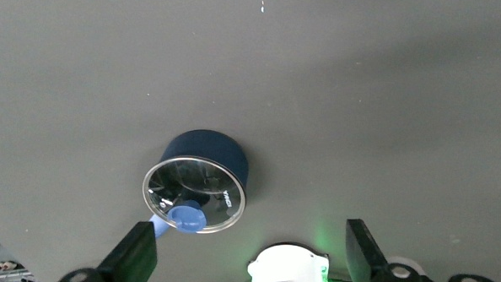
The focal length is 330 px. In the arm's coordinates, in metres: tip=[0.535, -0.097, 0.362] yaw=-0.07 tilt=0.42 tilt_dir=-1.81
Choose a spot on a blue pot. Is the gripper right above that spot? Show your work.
Blue pot: pixel (201, 180)
Where the gripper would land: (282, 40)
Error right in the image ≈ -0.126 m
Error up in the image ≈ -0.201 m
Image right, in the arm's axes = (cos(yaw), sin(yaw)) = (cos(-0.07), sin(-0.07)) = (0.998, -0.070)
Image up, in the arm's axes = (-sin(yaw), cos(yaw)) = (0.070, 0.998)
Move = error right · image right + error up · image up = -0.126 · (0.998, -0.070) + (-0.201) · (0.070, 0.998) = (-0.140, -0.192) m
Goal = tip + move = (0.535, -0.097) + (-0.140, -0.192) = (0.395, -0.289) m
Distance to move = √((-0.140)² + (-0.192)²) = 0.238 m
Lined up (within 0.02 m)? 0.238 ≥ 0.02, so no
